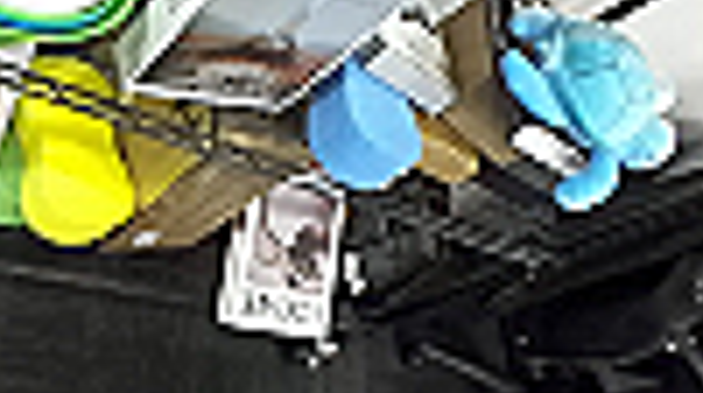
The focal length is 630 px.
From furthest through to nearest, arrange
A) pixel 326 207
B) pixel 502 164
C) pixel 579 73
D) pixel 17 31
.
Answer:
pixel 326 207 → pixel 502 164 → pixel 579 73 → pixel 17 31

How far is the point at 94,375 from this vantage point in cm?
99.6

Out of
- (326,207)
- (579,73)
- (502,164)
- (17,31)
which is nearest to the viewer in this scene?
(17,31)

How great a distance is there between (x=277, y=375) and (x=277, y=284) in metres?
0.346

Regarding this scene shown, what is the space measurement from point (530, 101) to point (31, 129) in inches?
22.15

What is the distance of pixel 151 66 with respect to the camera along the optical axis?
496 millimetres

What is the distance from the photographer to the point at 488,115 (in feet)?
2.327

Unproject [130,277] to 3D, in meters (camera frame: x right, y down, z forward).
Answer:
(-0.326, 0.120, 0.923)

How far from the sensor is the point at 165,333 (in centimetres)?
110.8

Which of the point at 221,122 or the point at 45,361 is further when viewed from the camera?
the point at 45,361

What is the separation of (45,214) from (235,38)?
1.246 ft

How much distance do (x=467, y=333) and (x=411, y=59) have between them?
1.189 m

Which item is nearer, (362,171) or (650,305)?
(362,171)

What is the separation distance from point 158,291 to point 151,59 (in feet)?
1.753

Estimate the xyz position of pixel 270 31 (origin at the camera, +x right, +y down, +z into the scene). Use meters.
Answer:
(-0.062, -0.127, 0.493)

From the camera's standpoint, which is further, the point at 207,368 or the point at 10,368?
the point at 207,368

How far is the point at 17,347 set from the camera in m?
0.936

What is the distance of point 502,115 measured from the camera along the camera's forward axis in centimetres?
71.0

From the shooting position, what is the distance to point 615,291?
1.175 m

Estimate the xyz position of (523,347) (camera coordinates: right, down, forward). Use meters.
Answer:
(0.352, 0.310, 1.275)

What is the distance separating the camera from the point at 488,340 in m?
1.724

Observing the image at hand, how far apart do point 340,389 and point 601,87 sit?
938mm

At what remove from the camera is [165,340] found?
43.45 inches
